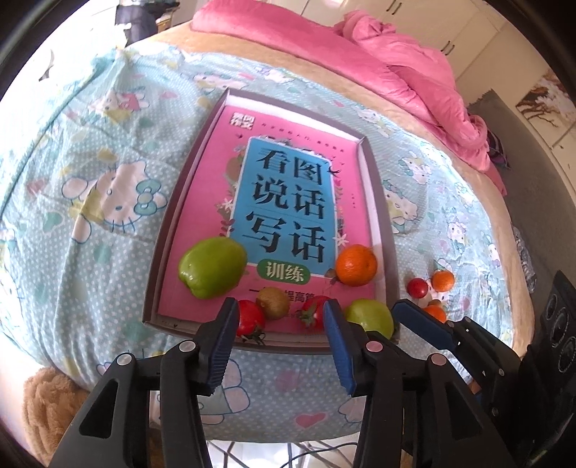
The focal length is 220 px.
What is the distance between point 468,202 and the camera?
49.0 centimetres

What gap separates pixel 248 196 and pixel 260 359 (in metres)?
0.154

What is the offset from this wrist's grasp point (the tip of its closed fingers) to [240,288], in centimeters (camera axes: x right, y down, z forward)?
(-3.6, 0.0, 5.1)

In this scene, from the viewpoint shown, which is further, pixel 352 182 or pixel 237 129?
pixel 352 182

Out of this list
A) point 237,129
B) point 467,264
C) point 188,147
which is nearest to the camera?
point 188,147

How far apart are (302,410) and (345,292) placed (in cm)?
12.5

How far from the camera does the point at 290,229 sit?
22.2 centimetres

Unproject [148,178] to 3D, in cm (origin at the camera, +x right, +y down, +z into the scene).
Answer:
(-13.8, -6.9, 18.8)

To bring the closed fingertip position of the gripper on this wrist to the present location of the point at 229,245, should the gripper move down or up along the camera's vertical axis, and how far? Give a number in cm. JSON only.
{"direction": "up", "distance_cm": 3.5}

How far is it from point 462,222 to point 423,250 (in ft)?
0.807

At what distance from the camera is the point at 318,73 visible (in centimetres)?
44.4

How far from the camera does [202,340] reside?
7.9 centimetres

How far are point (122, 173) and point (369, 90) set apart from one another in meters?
0.743

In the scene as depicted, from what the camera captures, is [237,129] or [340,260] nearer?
[340,260]

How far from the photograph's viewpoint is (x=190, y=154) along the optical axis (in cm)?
18.5

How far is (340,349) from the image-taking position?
83 mm

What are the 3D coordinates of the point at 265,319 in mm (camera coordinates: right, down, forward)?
(-14, 55, 161)

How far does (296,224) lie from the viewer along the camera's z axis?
8.89 inches

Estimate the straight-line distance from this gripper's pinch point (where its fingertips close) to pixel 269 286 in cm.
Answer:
6.3

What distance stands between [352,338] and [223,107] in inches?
12.16

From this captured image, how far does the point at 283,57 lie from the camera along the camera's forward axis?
439 mm

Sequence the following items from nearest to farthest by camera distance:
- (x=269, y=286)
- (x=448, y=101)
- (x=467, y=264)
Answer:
(x=269, y=286) < (x=467, y=264) < (x=448, y=101)

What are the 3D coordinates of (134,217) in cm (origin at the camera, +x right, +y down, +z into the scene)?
(-13.6, -2.6, 16.8)

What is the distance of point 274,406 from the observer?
6.16 inches

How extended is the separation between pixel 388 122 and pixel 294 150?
36.5 cm

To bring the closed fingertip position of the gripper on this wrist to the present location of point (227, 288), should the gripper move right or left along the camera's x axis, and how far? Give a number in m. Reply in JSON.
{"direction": "left", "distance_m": 0.041}

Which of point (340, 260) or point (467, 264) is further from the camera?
point (467, 264)
